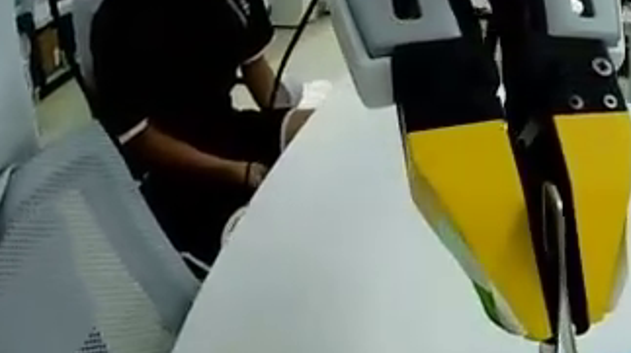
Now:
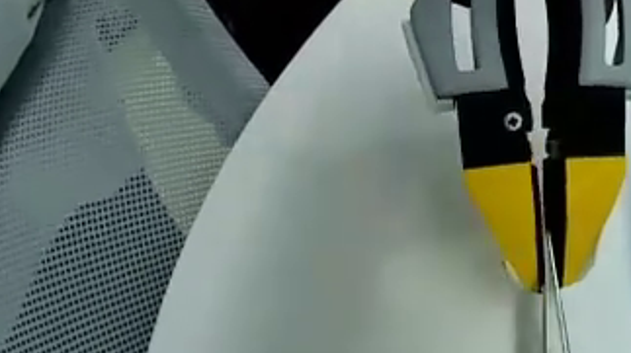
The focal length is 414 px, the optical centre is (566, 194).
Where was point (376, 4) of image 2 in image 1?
[284, 205]
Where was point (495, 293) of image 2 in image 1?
out of view
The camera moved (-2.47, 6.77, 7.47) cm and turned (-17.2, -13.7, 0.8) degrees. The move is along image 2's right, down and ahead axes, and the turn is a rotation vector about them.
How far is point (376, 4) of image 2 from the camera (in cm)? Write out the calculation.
Same point in image 1: (284, 205)
Lens distortion: too large to triangulate
Depth by eye ≈ 29.7 cm
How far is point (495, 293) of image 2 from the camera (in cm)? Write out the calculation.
Same point in image 1: out of view, so can't triangulate
Depth by eye ≈ 15.0 cm
